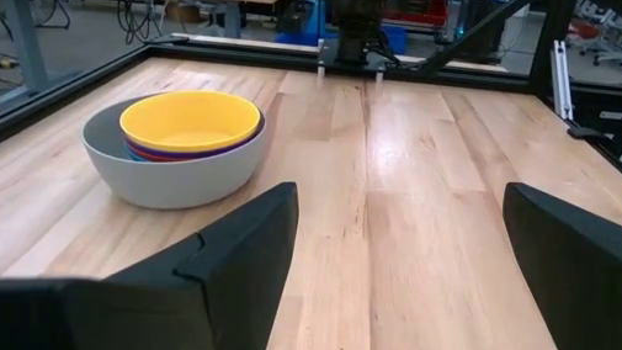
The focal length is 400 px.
Q1. which closer to fingertip, the yellow bowl @ (192, 121) or the grey bowl @ (166, 176)
A1. the grey bowl

